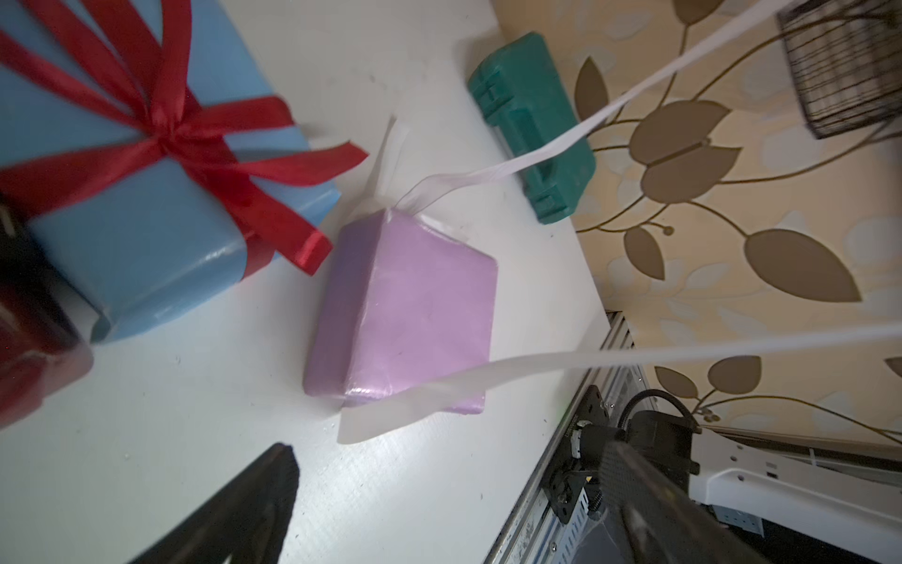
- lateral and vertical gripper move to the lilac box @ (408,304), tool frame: 3.1 cm to the left, 3.2 cm down
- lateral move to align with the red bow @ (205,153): 12.6 cm to the left
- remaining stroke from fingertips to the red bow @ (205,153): 10.9 cm
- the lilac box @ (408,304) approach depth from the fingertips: 14.1 cm
